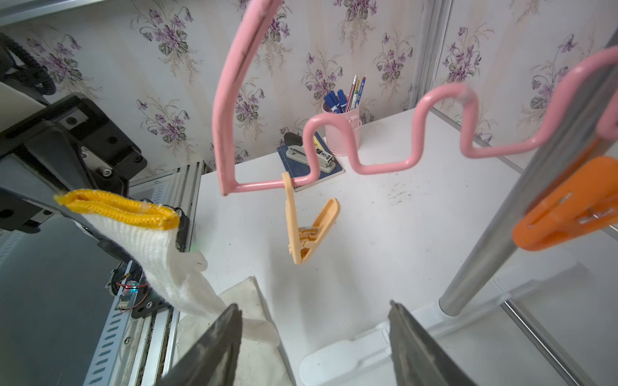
[request] Along the gripper's pointing direction, how far is the fingertip plane from the peach plastic clip located at <557, 221>?
A: 19.9 centimetres
B: 6.1 centimetres
C: 11.0 centimetres
D: 3.4 centimetres
[reply] D
[request] Before approaching the peach plastic clip located at <557, 221>, how far must I move horizontally and vertically to be lined up?
A: 12.9 centimetres to the right, 2.4 centimetres down
B: 12.9 centimetres to the left, 2.4 centimetres up
C: 12.9 centimetres to the left, 2.4 centimetres down
D: 12.9 centimetres to the right, 2.4 centimetres up
[reply] D
